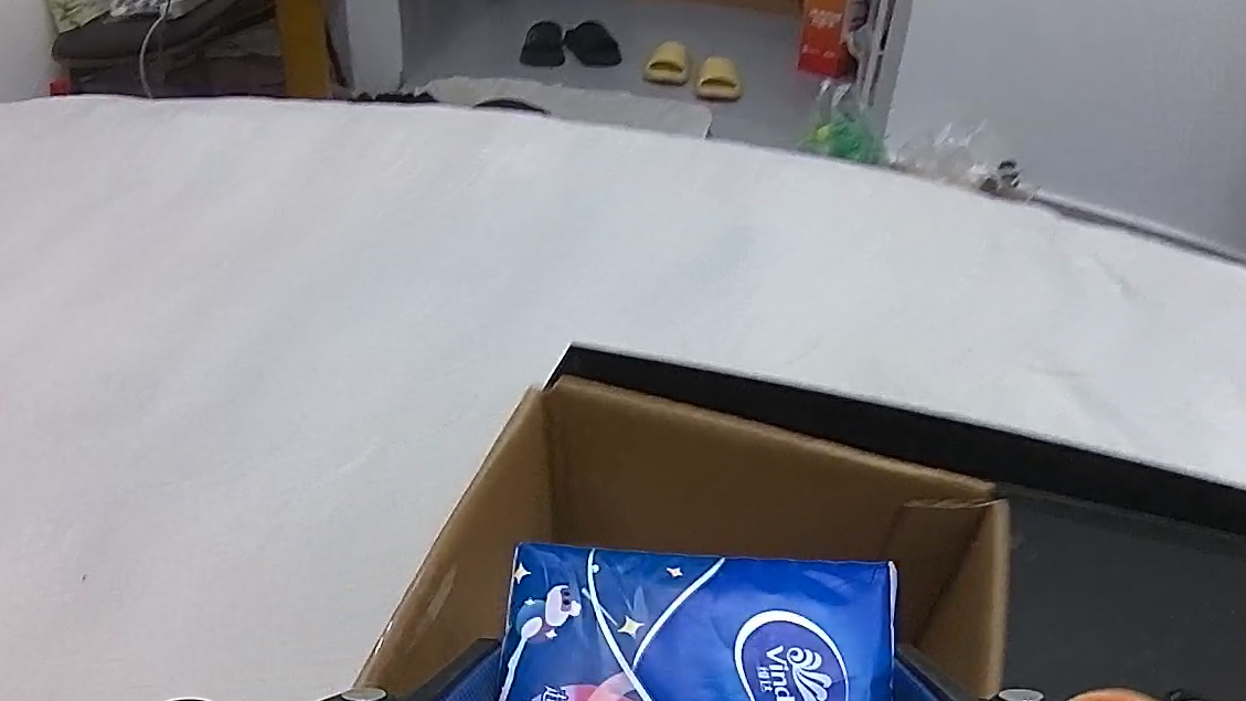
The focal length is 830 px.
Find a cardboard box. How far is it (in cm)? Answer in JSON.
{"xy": [595, 464], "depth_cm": 27.7}
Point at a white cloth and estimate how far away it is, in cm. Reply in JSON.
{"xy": [148, 394], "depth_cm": 38.6}
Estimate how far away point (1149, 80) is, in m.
1.267
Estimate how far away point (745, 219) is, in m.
0.550
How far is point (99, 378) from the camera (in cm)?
39.2
